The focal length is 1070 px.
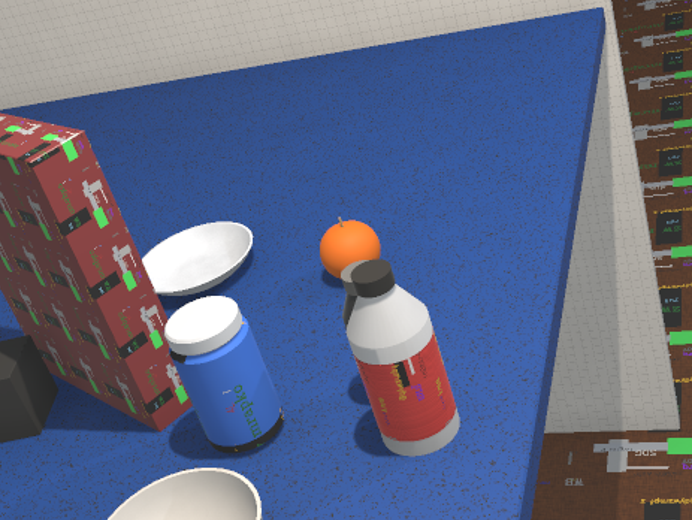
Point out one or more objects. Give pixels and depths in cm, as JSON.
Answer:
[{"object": "jar", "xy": [224, 374], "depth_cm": 83.0}, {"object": "box", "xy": [3, 390], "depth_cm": 95.3}]

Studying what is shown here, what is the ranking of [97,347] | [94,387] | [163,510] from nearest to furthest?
[163,510] < [97,347] < [94,387]

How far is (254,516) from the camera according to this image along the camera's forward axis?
0.767 metres

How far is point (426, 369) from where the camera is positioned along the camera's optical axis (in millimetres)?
783

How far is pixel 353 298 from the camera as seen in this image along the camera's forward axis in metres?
0.831

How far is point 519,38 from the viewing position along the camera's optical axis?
145.7 cm

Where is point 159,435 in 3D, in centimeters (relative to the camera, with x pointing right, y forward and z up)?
(-16.2, 92.9, -15.2)

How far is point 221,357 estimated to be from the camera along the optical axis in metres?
0.823

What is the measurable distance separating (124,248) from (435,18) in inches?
32.03

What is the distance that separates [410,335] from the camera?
2.509 feet

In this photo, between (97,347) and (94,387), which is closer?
(97,347)

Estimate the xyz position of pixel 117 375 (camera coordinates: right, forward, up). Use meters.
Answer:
(-0.198, 0.927, -0.100)

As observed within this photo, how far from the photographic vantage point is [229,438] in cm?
86.2

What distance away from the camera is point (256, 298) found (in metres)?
1.076

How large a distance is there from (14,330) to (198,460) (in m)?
0.374

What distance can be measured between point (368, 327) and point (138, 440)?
27.8cm

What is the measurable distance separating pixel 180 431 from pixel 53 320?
0.519ft
